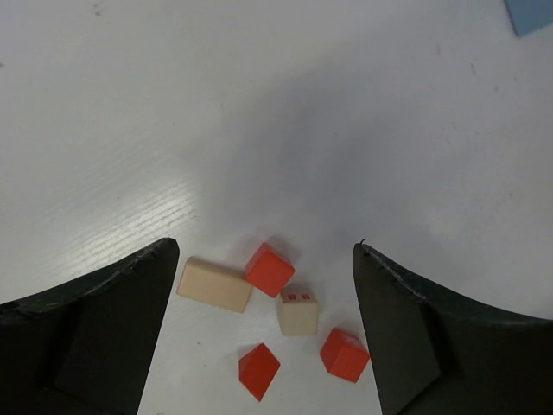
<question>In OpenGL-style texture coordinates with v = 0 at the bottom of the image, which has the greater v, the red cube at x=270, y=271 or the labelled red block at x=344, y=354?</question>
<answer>the red cube</answer>
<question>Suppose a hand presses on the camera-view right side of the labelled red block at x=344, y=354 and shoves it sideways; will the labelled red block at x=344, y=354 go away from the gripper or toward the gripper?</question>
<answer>toward the gripper</answer>
